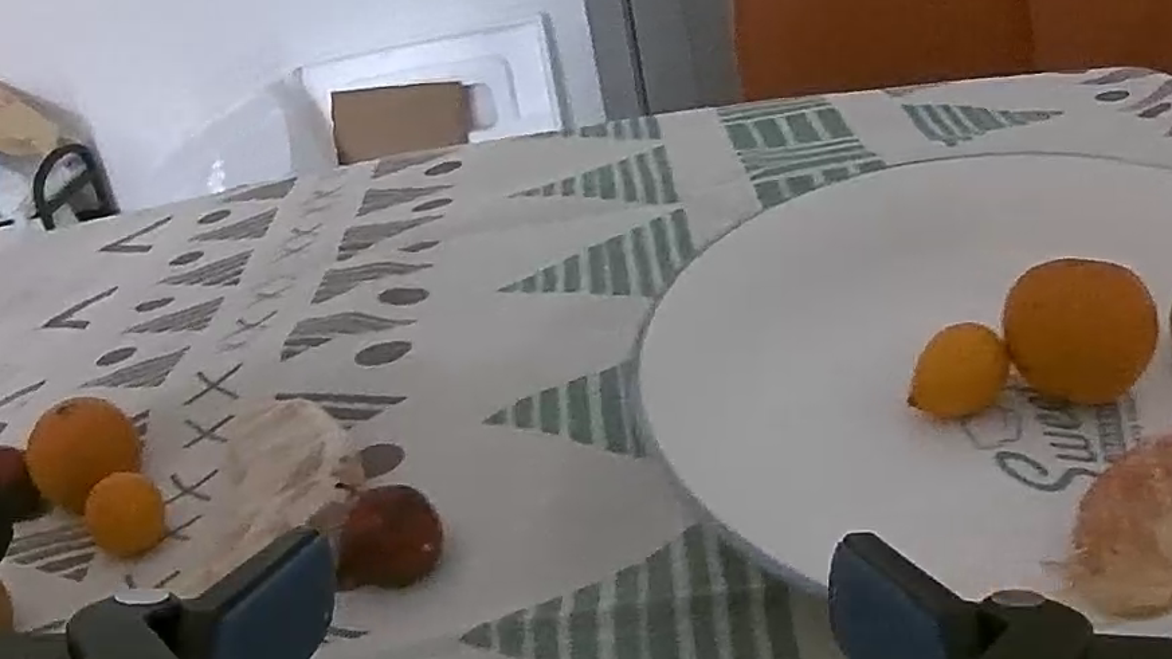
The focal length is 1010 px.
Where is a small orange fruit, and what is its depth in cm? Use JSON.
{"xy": [1081, 325], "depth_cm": 23.2}
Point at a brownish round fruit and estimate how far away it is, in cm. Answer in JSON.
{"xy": [81, 440], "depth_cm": 28.7}
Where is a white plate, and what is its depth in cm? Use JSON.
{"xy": [775, 361], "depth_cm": 26.9}
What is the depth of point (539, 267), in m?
0.381
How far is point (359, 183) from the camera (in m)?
0.511
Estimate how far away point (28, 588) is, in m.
0.263
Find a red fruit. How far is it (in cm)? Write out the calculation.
Position in the image: (395, 532)
Endpoints: (391, 485), (391, 587)
Size in the image = 587 - 485 = 102 px
Real size ≈ 2.6 cm
Depth = focal length · real size / size in the image = 1010 · 2.6 / 102 = 25.7 cm
